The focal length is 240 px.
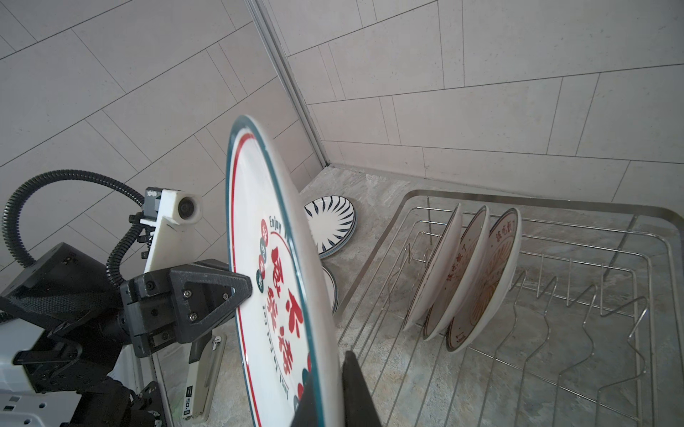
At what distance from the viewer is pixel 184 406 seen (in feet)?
1.378

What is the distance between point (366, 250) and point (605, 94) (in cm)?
42.4

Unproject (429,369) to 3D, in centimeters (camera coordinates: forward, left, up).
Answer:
(34.5, -14.4, -18.8)

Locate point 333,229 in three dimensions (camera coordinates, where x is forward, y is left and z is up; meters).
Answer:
(0.597, -0.011, 0.000)

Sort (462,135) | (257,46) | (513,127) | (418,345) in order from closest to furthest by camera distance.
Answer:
(418,345) → (513,127) → (462,135) → (257,46)

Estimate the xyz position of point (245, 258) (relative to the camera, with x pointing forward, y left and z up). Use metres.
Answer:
(0.205, 0.071, -0.023)

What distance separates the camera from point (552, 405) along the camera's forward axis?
10.84 inches

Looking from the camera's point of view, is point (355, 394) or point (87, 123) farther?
point (87, 123)

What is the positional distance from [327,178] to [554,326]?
641mm

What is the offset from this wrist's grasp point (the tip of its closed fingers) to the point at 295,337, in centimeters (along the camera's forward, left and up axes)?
(3.4, 1.7, -0.3)

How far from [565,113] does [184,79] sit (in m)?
0.779

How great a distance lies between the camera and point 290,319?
0.133 m

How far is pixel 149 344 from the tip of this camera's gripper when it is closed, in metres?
0.200

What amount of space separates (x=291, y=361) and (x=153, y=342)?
156 millimetres

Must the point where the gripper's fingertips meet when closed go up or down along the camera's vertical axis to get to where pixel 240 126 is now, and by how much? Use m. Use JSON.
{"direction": "up", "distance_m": 0.100}

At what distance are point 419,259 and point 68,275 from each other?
48.4cm

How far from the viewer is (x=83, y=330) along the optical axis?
0.255m

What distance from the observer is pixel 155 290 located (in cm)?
21.3

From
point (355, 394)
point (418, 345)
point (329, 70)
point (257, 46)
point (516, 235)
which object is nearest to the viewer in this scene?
point (355, 394)

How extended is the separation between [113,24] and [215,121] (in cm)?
24.2

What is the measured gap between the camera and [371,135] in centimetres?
68.1

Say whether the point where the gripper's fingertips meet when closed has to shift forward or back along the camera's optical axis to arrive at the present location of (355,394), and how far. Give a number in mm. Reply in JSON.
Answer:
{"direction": "back", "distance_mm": 24}

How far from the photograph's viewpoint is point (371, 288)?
18.47 inches

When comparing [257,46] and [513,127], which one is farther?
[257,46]

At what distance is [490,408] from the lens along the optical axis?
0.963 ft

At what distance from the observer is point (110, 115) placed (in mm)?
531

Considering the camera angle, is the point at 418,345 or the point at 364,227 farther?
the point at 364,227
